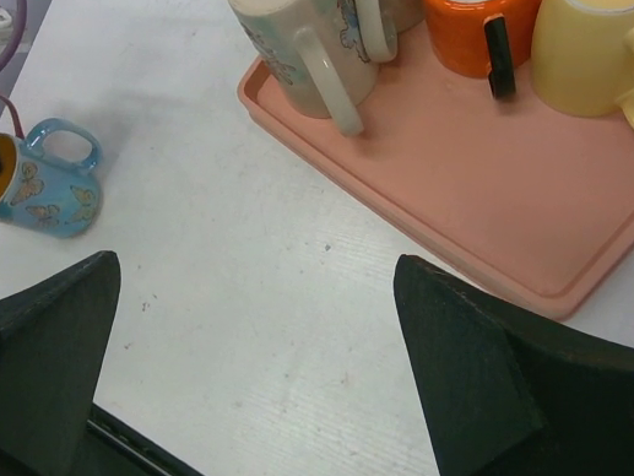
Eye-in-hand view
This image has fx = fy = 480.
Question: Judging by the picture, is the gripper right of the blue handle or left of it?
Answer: right

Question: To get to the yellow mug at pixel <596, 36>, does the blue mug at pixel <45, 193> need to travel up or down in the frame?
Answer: up

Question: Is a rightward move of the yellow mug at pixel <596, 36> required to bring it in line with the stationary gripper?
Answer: no

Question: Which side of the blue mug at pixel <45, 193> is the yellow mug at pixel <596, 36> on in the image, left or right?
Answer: right

